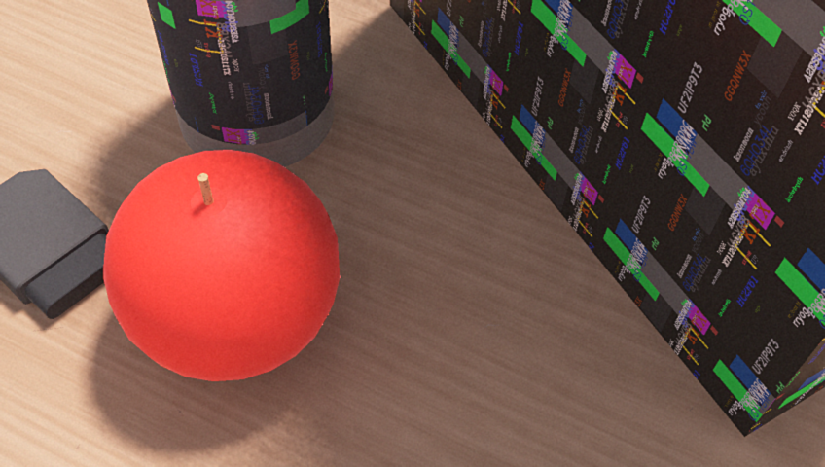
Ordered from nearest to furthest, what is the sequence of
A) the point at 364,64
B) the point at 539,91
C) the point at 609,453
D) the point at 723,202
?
the point at 723,202 < the point at 609,453 < the point at 539,91 < the point at 364,64

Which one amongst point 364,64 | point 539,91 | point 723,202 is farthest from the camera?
point 364,64

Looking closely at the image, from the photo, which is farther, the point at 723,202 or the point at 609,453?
the point at 609,453

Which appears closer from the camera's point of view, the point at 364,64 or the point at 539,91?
the point at 539,91

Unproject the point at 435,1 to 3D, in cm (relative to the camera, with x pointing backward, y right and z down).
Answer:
(-33.9, 0.8, -8.3)

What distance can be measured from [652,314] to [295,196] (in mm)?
118

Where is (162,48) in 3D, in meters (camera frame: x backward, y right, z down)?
(-0.296, -0.078, -0.058)

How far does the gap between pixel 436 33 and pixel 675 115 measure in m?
0.129

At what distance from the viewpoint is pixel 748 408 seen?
0.882 feet

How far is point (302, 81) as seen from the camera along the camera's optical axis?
303 mm

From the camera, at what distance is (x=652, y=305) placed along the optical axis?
0.293m

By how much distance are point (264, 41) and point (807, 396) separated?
0.192 meters

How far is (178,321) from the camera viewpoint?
0.794 feet

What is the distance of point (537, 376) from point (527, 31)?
10.5cm

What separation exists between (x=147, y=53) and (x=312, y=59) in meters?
0.091

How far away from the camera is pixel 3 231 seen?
11.74 inches

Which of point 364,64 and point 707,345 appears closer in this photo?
point 707,345

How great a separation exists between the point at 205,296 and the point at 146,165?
0.105 metres

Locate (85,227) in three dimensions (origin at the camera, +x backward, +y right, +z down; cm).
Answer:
(-30.0, -10.3, -0.2)

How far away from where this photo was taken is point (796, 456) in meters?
0.275

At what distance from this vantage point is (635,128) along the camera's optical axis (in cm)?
26.1

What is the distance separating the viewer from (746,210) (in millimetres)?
233

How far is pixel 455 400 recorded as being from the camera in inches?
11.10
